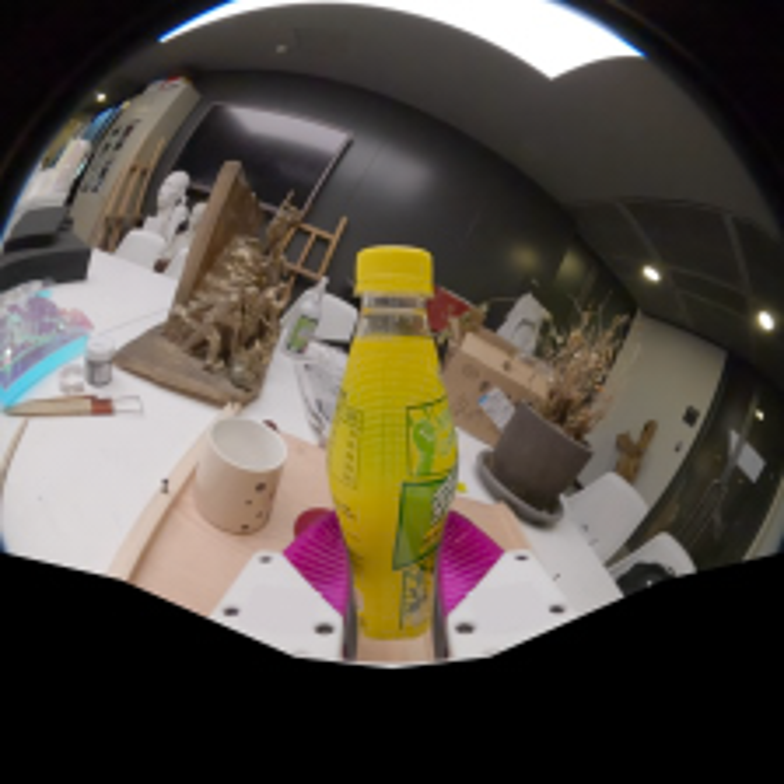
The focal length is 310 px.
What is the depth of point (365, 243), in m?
2.243
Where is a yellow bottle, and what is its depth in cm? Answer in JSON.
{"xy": [393, 446], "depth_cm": 9.9}
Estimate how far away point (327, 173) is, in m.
1.901
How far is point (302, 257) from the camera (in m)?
2.176
